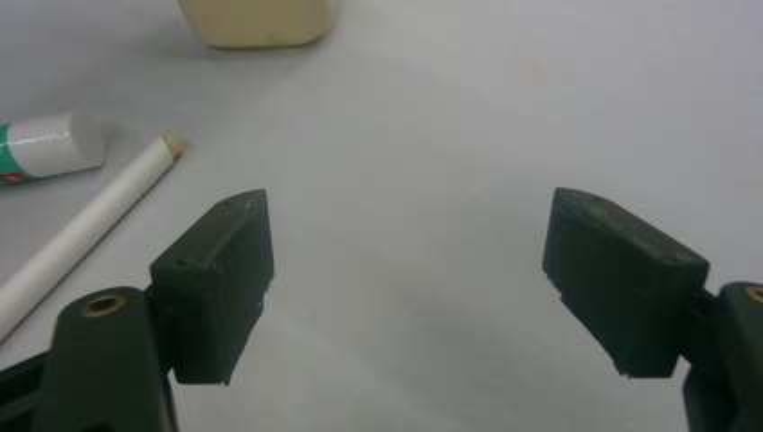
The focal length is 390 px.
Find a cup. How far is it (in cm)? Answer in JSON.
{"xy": [256, 22], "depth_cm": 20.9}
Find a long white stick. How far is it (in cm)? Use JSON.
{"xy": [90, 224], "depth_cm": 16.0}
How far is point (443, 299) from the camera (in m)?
0.15
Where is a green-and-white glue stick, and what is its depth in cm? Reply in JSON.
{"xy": [44, 143], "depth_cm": 16.9}
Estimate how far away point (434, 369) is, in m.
0.14
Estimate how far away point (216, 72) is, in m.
0.22
